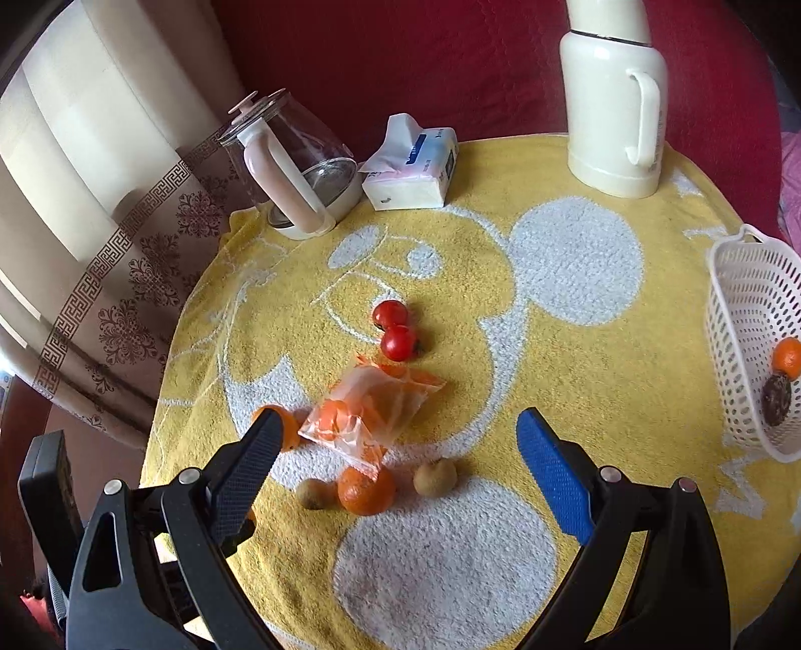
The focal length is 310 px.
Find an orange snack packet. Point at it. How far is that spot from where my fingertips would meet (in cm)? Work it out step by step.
Where the fingertips would meet: at (399, 412), depth ~ 12.9 cm
Orange snack packet: at (374, 402), depth ~ 18.8 cm
Forward = object depth - fingertip depth = 18.8 - 12.9 = 5.9 cm
Right of the fingertips ~ -1.5 cm
Down from the fingertips ~ 1.1 cm
Total distance = sqrt(forward**2 + right**2 + down**2) = sqrt(5.9**2 + (-1.5)**2 + 1.1**2) = 6.2 cm
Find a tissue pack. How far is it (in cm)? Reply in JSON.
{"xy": [407, 177], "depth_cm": 30.8}
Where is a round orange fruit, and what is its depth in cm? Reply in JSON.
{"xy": [365, 497], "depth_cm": 16.8}
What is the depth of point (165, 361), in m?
0.481
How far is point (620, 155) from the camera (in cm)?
21.6
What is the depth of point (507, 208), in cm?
29.6
